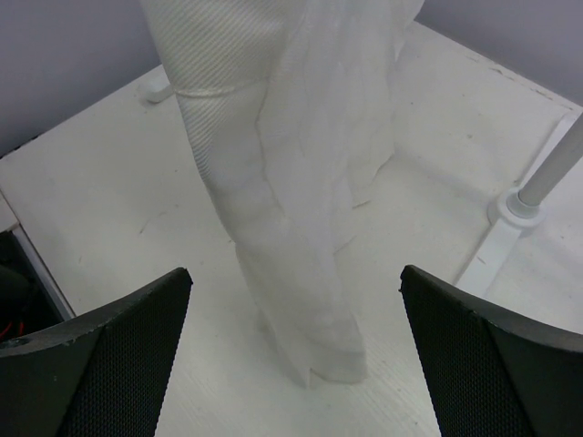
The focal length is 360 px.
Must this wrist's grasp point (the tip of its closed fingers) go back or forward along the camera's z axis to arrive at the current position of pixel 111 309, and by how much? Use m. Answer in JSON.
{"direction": "back", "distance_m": 0.051}

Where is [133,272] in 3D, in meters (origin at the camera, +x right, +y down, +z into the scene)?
(-0.202, 0.059, 0.435)

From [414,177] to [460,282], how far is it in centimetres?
15.6

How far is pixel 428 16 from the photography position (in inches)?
25.59

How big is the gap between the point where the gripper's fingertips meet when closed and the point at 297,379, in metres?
0.26

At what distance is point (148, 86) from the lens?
22.55 inches

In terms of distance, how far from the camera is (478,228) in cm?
43.4

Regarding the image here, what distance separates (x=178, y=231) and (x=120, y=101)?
0.28m

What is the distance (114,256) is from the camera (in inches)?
17.64

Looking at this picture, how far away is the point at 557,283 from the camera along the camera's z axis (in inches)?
15.64

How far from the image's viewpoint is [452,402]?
0.336 feet

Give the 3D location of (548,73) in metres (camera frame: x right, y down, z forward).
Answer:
(0.393, -0.238, 0.557)

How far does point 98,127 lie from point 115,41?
156 mm

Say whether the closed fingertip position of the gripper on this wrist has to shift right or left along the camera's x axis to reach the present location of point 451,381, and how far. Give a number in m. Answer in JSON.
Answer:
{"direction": "right", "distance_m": 0.046}

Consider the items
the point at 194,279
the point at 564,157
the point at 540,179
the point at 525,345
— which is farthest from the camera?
the point at 194,279

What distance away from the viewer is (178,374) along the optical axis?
14.80 inches

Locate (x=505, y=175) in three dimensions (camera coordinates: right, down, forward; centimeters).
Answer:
(27.2, -6.5, 46.8)

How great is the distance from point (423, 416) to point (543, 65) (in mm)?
553

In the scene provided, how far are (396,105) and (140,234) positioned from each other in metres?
0.41

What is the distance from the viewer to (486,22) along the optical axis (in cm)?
58.1

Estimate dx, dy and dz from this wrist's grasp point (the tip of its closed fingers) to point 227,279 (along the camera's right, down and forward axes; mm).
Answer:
(-83, 47, 275)

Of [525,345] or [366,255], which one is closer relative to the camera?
[525,345]

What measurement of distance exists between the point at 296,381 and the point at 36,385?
0.33 m

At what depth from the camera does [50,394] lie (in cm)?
6.6

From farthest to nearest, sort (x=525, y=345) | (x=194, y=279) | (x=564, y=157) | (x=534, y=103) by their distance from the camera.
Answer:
(x=534, y=103) → (x=194, y=279) → (x=564, y=157) → (x=525, y=345)

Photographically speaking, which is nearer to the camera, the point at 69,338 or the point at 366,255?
the point at 69,338

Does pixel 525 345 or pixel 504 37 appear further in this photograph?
pixel 504 37
